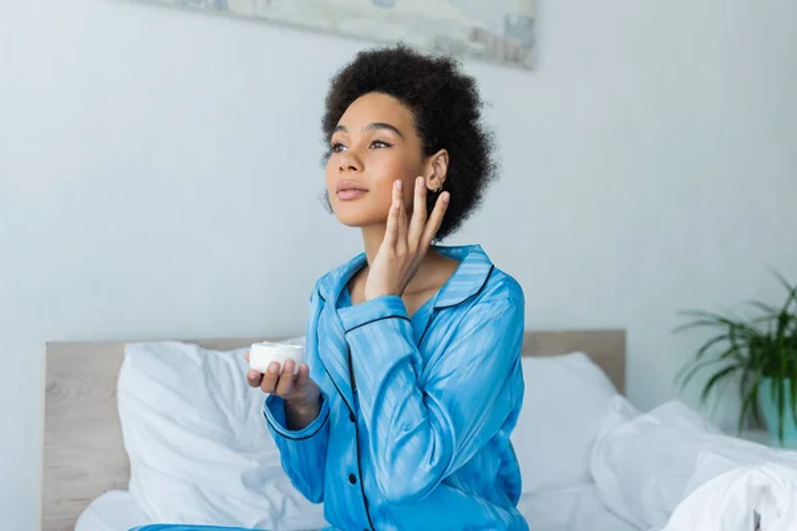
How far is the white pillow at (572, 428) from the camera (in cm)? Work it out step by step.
Edge pixels: (574, 352), (574, 485)
True size ≈ 31.3 cm
Size in pixels = 485 − 352 = 133 px
Focal length ≈ 850 px
Distance = focal length × true size ÷ size in pixels = 850 × 31.3 ÷ 133 = 200.0 cm
